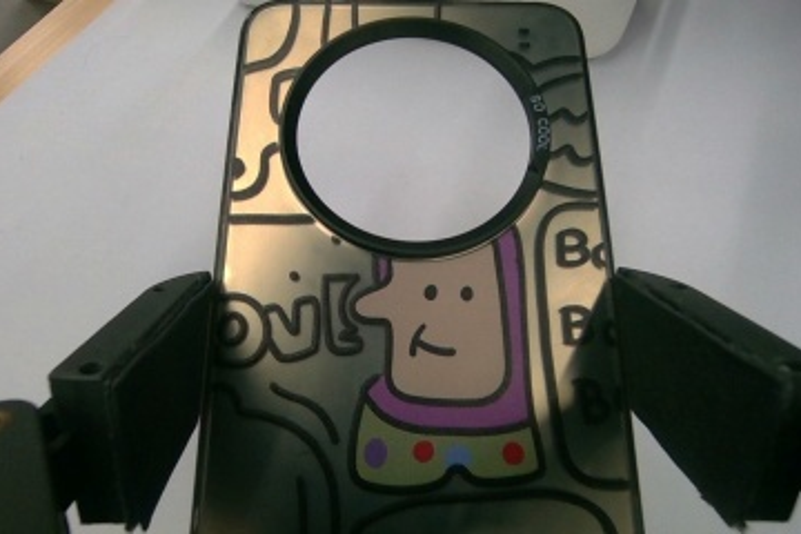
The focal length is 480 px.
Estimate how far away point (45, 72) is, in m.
0.35
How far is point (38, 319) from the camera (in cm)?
24.0
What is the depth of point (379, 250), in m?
0.08
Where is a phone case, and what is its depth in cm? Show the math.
Location: (417, 412)
Edge pixels: (216, 266), (610, 268)
Apparent size = √((610 − 216)² + (268 − 266)²) = 394 px
Actual size ≈ 6.9 cm
Distance = focal length × actual size ÷ apparent size = 480 × 6.9 ÷ 394 = 8.4 cm
